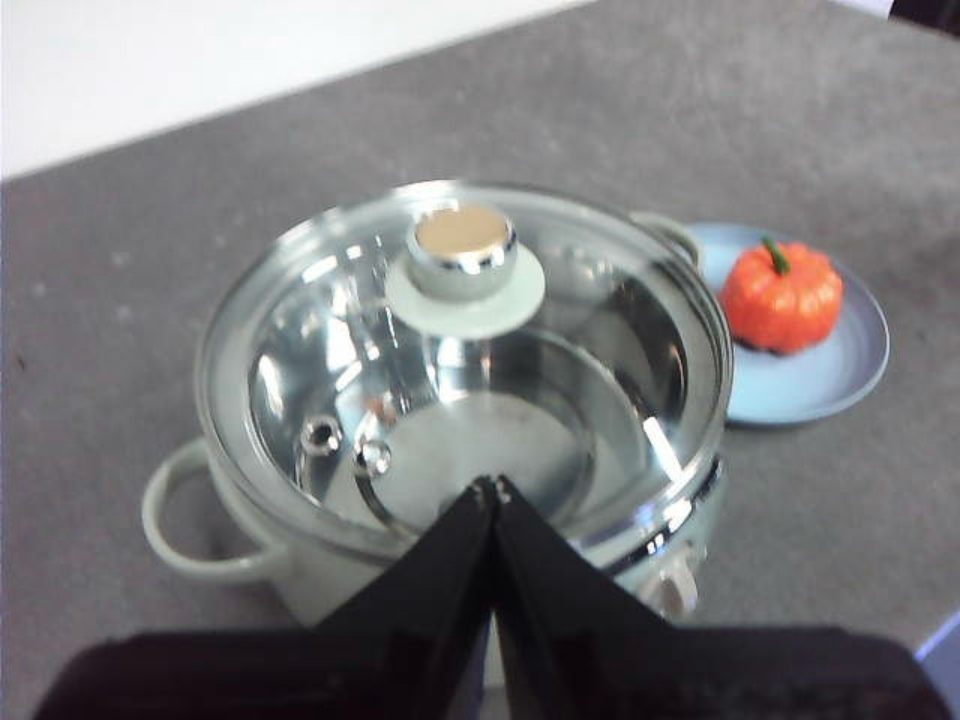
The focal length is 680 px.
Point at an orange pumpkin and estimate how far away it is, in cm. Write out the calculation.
Location: (782, 293)
Endpoints: (760, 347), (805, 246)
Size in pixels = √((805 − 760)² + (347 − 246)²) = 111 px
Physical size ≈ 8.0 cm
Depth = focal length × physical size / size in pixels = 680 × 8.0 / 111 = 49.0 cm
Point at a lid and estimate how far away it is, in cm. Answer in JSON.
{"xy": [441, 333], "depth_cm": 27.5}
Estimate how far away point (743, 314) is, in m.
0.47
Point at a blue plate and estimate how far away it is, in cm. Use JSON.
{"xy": [815, 383], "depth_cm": 46.9}
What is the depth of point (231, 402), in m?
0.30
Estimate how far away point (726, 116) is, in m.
0.73
